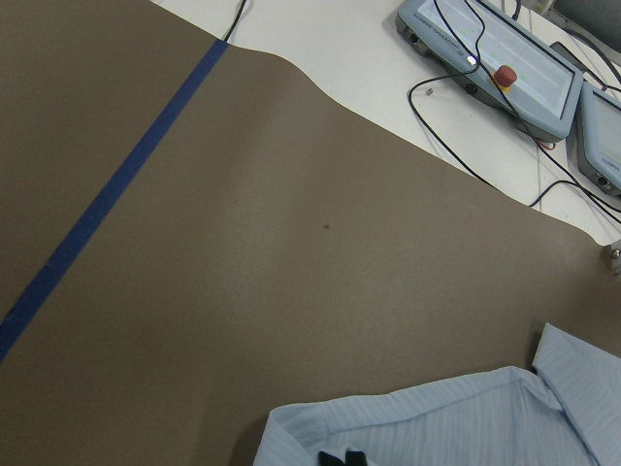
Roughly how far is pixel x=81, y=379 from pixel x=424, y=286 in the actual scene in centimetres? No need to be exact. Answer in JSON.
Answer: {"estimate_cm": 20}
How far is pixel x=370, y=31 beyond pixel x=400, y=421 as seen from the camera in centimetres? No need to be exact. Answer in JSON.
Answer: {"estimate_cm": 38}
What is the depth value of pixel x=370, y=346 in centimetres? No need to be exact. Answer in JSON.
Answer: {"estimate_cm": 26}
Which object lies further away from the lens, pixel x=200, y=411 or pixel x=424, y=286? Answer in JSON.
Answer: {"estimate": "pixel x=424, y=286"}
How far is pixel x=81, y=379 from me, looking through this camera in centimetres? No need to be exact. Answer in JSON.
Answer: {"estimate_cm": 20}
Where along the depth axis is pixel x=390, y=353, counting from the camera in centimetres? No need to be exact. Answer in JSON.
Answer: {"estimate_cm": 26}
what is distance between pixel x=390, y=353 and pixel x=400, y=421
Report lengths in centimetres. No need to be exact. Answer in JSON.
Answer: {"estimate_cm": 4}
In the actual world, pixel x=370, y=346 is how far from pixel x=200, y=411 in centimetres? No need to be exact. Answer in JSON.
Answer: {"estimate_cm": 10}
